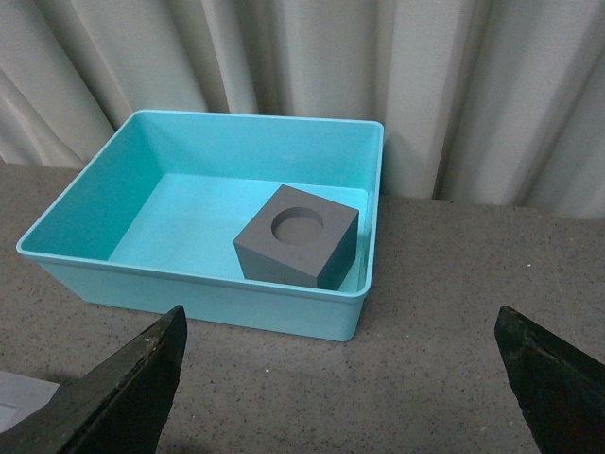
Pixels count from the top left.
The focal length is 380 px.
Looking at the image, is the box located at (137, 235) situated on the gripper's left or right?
Left
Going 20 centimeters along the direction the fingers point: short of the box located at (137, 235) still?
Yes
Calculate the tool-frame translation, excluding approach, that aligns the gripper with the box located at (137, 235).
Left by 21.8 centimeters and down by 17.3 centimeters
